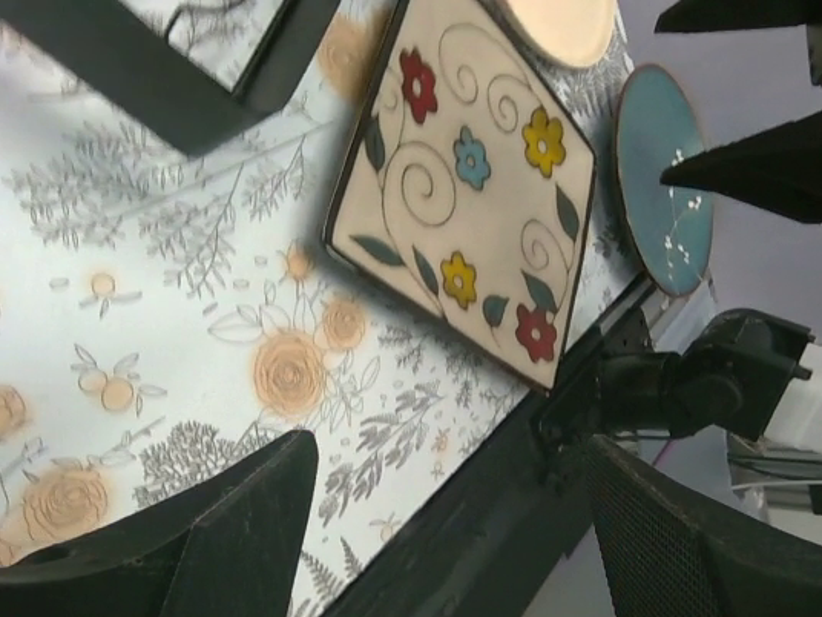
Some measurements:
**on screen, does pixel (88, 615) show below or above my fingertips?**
below

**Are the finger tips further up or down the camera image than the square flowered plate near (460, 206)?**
down

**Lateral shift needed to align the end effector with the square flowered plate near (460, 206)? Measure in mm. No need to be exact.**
right by 6

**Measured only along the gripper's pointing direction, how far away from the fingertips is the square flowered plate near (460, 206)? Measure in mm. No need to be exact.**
232

